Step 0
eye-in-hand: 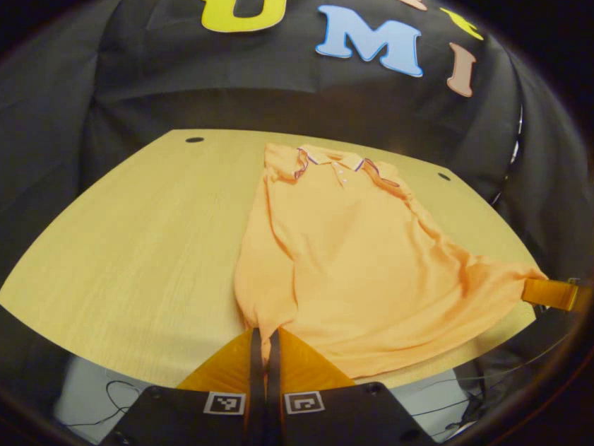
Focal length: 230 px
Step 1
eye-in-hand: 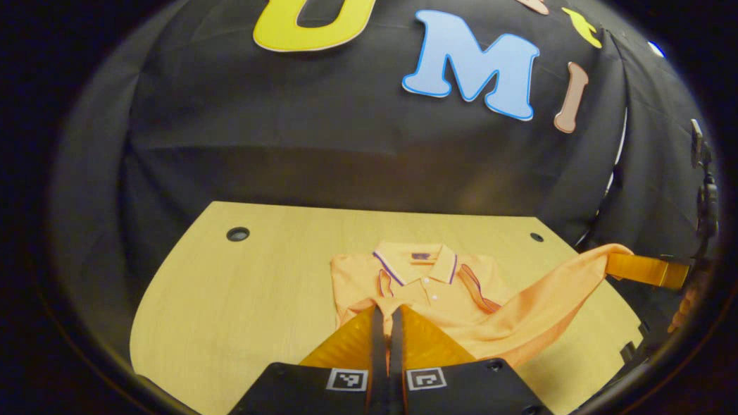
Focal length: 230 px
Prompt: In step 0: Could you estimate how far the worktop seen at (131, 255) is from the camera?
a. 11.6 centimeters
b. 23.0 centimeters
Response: b

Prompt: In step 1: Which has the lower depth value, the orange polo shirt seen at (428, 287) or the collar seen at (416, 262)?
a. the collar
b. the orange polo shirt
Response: b

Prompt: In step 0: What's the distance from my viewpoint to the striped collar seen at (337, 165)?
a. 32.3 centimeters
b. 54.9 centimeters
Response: b

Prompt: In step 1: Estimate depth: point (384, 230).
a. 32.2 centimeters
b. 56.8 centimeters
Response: b

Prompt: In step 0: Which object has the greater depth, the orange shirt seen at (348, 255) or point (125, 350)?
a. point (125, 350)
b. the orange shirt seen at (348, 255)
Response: b

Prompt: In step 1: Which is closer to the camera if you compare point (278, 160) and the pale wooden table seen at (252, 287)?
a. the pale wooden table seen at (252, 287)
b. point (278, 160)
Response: a

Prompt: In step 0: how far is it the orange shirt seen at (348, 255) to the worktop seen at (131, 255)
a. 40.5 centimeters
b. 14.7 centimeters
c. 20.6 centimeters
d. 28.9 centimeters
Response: d

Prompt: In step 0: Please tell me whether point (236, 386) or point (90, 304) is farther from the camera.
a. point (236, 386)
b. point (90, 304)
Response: b

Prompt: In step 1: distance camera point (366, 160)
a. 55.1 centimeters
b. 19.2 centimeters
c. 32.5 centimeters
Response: a

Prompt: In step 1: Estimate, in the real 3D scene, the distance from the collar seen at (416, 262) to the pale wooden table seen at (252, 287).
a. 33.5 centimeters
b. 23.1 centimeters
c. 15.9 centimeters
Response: a

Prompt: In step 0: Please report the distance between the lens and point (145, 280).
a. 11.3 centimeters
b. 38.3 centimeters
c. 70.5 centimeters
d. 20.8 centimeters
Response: d

